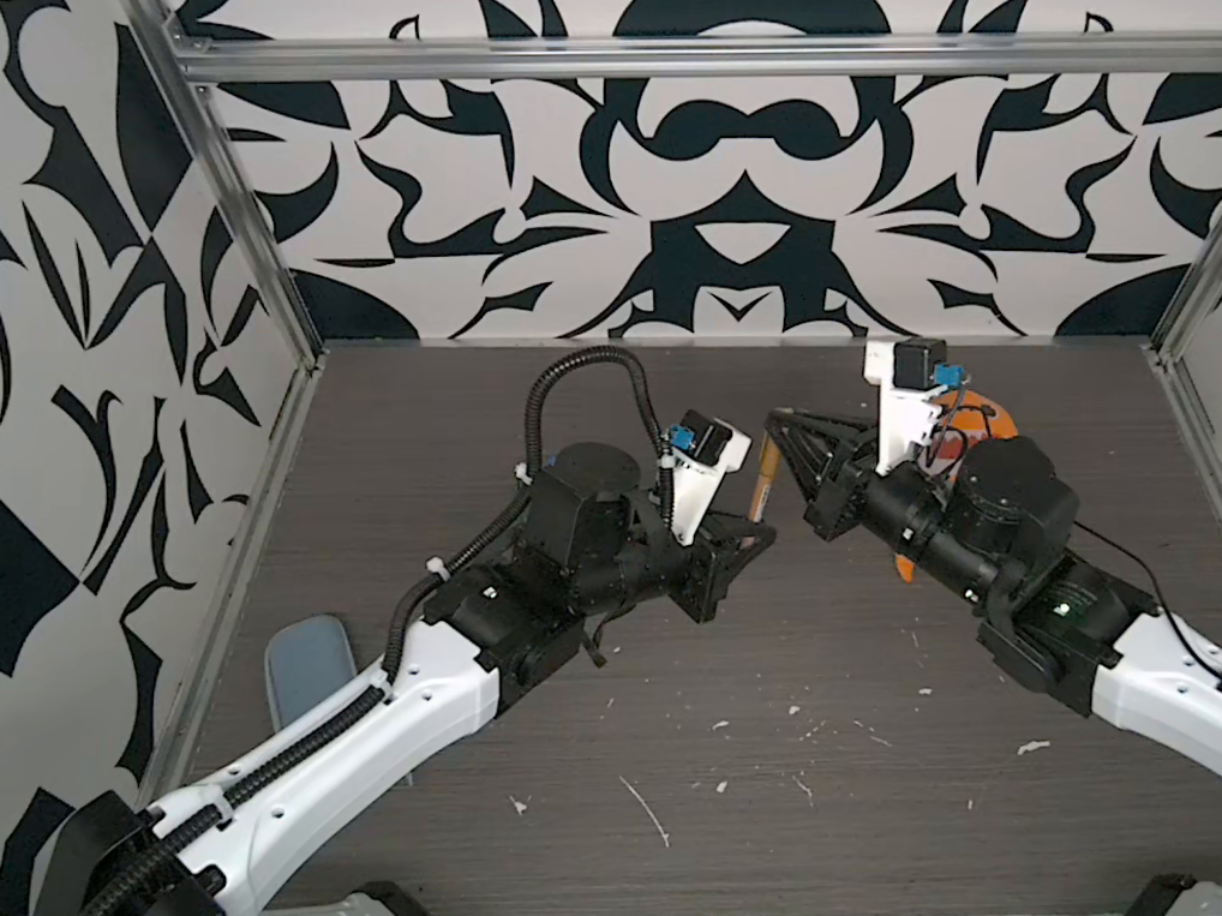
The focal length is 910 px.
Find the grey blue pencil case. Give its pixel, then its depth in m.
(295, 650), 0.924 m
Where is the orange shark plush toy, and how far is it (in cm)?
(971, 417), 104.3 cm
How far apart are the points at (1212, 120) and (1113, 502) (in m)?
0.455
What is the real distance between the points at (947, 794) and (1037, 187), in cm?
71.5
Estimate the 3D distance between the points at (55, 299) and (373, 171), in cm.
39.6
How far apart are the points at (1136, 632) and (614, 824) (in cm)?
51.8
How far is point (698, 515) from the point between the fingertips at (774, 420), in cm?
10.2
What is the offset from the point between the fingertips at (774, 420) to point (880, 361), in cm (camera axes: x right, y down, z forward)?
6.4, -3.8, -8.8
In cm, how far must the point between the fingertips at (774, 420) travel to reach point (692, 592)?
14.6
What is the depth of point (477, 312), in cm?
125.4
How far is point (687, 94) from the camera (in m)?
1.027
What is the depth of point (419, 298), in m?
1.244
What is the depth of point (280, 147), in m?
1.062
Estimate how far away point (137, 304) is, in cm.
92.1
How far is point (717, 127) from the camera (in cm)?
104.9
